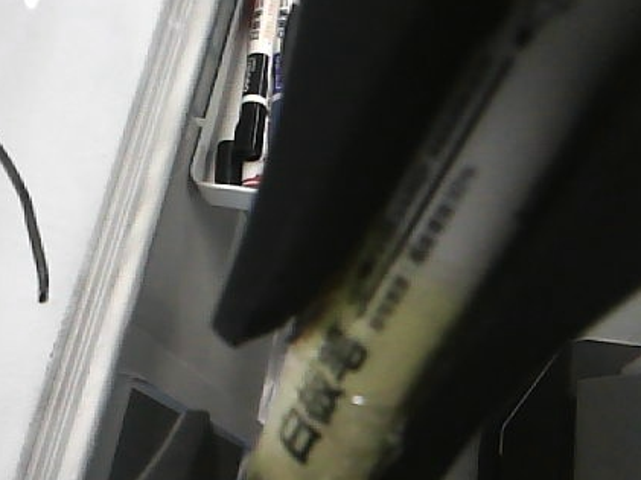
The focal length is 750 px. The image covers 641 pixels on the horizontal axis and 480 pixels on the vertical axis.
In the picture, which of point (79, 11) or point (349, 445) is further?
point (79, 11)

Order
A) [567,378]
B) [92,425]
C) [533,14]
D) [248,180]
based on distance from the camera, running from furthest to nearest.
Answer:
[567,378] → [248,180] → [92,425] → [533,14]

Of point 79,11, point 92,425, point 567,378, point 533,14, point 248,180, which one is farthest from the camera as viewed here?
point 567,378

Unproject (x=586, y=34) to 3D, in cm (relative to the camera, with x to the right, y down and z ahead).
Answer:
(2.2, -1.7, 6.5)

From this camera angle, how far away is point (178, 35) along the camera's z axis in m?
0.27

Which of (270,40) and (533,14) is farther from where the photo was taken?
(270,40)

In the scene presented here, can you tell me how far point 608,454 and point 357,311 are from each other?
755 millimetres

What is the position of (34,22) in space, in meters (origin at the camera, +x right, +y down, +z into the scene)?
(-0.091, -0.069, 0.237)

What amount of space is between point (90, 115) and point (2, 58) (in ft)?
0.10

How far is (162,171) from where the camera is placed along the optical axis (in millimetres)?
250

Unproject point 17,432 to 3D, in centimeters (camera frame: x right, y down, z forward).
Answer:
(-8.7, 5.5, 21.1)

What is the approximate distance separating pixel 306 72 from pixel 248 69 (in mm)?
371

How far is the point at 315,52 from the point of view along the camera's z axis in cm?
7.0

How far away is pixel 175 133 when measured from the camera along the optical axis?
0.26 meters

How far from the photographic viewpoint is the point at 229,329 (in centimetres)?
8.3

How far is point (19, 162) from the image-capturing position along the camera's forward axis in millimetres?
226

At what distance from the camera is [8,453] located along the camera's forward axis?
0.21 meters

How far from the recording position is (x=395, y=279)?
0.252 feet

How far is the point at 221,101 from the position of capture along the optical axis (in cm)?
43.3

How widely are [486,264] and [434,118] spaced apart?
0.01 m

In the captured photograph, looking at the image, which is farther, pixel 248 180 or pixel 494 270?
pixel 248 180

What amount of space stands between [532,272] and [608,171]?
0.01m
